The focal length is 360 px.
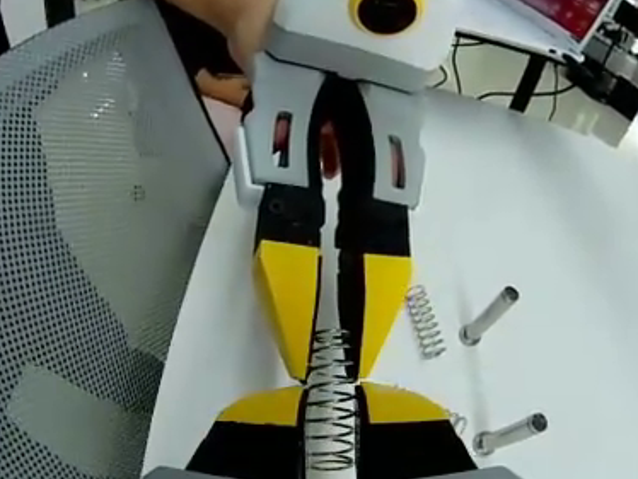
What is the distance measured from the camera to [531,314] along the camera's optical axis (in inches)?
10.07

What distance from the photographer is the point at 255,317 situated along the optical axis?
228 millimetres

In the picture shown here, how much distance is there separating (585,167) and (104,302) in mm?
634

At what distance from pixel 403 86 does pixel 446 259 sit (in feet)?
0.56

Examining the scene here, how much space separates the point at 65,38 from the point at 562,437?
1.369 feet

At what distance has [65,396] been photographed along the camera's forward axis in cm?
15.4

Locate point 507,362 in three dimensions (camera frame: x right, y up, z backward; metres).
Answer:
(0.135, -0.089, -0.224)

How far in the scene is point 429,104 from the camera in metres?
0.48

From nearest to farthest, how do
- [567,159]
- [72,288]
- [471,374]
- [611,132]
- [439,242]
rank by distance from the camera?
[72,288] → [471,374] → [439,242] → [567,159] → [611,132]

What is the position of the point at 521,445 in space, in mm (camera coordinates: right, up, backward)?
(132, -136, -182)

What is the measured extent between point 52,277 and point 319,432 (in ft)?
0.53

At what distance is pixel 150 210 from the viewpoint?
23.6 cm

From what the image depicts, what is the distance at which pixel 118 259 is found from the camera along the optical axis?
0.21m

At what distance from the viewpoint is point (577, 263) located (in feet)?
1.00

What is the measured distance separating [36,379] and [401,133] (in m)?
0.23

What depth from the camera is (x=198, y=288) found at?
237 mm

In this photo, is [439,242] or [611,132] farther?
[611,132]

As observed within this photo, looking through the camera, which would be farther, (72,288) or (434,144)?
(434,144)

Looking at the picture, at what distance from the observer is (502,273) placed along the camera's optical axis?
28.1 centimetres

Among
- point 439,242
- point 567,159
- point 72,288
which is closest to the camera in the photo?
point 72,288

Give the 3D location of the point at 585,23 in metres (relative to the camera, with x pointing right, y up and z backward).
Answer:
(0.354, 0.285, -0.315)

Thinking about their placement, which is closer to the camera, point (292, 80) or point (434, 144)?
point (292, 80)

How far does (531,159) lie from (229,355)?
44.6cm
